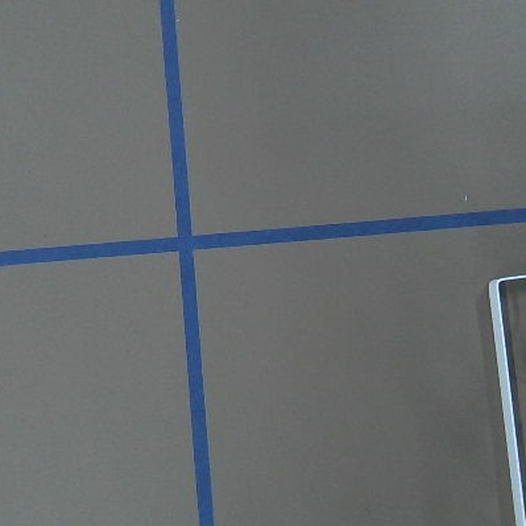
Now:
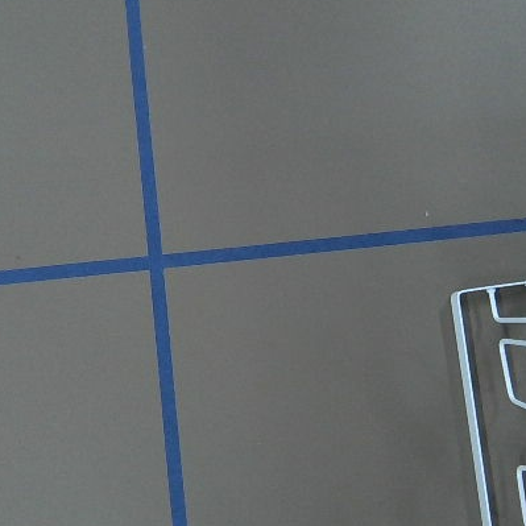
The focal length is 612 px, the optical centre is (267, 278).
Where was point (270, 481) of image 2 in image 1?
[299, 470]
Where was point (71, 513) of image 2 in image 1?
[96, 497]
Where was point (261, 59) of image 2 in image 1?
[297, 36]
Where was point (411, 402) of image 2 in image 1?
[446, 393]
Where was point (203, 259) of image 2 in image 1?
[234, 241]
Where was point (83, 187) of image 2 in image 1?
[112, 165]
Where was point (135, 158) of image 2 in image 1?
[165, 136]
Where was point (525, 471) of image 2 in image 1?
out of view
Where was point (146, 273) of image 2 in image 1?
[176, 254]
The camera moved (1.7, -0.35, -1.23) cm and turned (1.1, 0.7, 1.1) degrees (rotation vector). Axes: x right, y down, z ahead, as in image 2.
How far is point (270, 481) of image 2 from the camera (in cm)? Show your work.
In image 1: (299, 470)
Lens distortion: small
With the camera's turn undone = (299, 470) rotated by (-1.1, -0.7, -1.1) degrees = (295, 482)
Parallax in x = 295 - 270 = 25 px
Pixels from centre = 295 - 267 = 28 px
Depth = (focal length · move right - pixels from centre · move ahead) / parallax = (612 · 1.7 - 28 · (-1.23)) / 25 = (1040.4 - (-34.44)) / 25 = 1074.84 / 25 = 43.0 cm
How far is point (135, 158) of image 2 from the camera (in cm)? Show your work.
In image 1: (165, 136)
Lens distortion: small
With the camera's turn undone = (165, 136) rotated by (-1.1, -0.7, -1.1) degrees = (155, 150)
Parallax in x = 155 - 135 = 20 px
Pixels from centre = 155 - 267 = -112 px
Depth = (focal length · move right - pixels from centre · move ahead) / parallax = (612 · 1.7 - (-112) · (-1.23)) / 20 = (1040.4 - 137.76) / 20 = 902.64 / 20 = 45.1 cm
